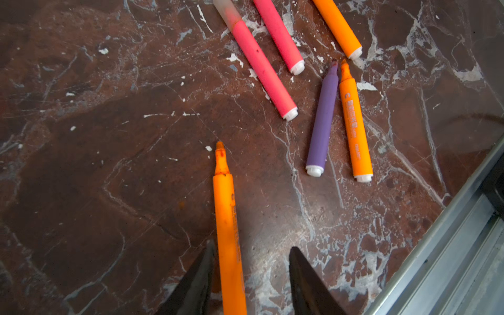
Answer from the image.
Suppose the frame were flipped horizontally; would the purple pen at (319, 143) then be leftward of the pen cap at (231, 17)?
yes
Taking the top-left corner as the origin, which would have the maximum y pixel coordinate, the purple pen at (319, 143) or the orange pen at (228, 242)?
the orange pen
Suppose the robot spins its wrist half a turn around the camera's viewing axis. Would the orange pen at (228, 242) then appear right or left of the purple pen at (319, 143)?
right
